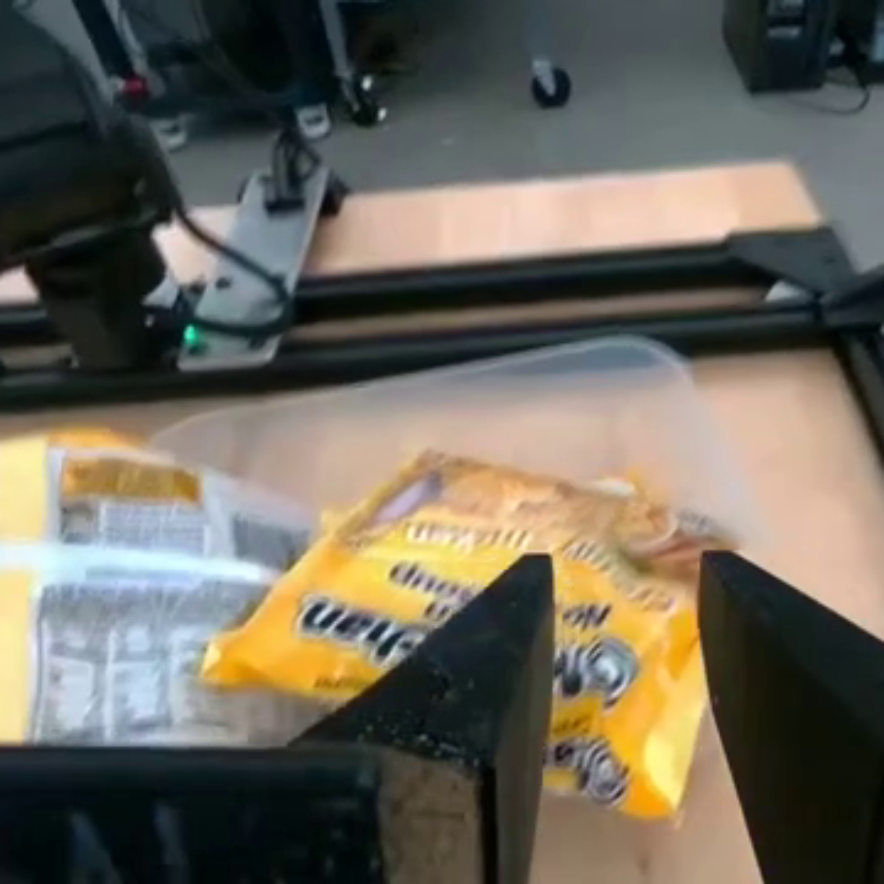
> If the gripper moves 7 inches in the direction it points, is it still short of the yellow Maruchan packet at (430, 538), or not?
no
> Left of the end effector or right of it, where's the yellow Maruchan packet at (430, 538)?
left
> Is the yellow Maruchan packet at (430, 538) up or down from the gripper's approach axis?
down
